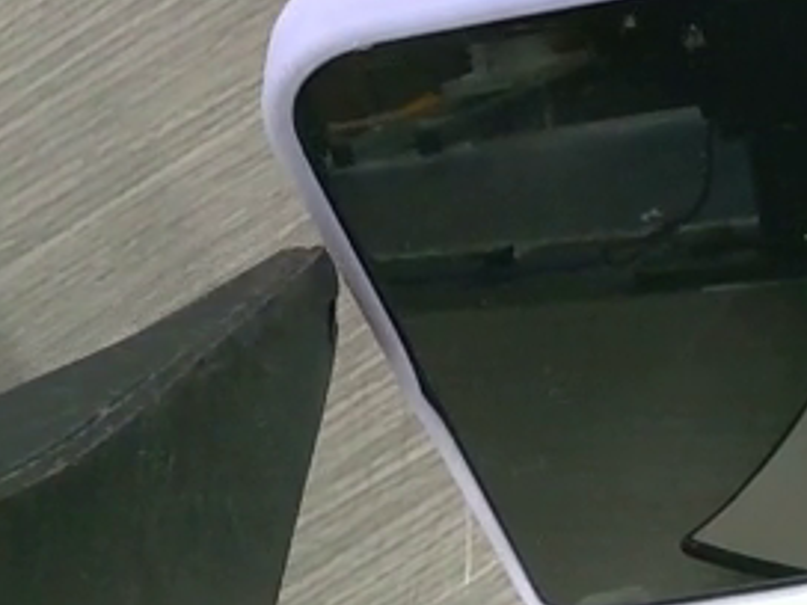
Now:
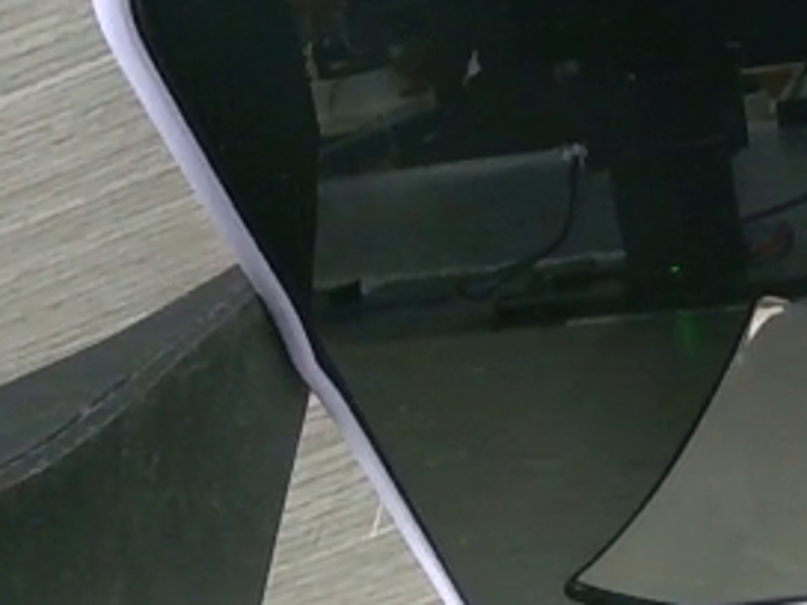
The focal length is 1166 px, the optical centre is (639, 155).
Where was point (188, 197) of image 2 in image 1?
hidden
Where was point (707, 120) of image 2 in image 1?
moved
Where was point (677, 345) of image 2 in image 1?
moved
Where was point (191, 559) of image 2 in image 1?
on the gripper
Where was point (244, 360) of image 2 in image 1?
on the gripper
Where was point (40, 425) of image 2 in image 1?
on the gripper
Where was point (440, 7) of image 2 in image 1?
moved
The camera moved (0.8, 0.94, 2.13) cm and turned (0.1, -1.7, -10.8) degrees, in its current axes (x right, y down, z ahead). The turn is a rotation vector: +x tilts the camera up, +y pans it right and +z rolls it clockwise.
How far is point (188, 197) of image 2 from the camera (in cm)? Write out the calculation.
In image 1: hidden, so can't triangulate
Estimated depth ≈ 27.3 cm
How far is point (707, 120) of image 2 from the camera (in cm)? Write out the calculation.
In image 1: it moved, so can't triangulate
Estimated depth ≈ 11.0 cm
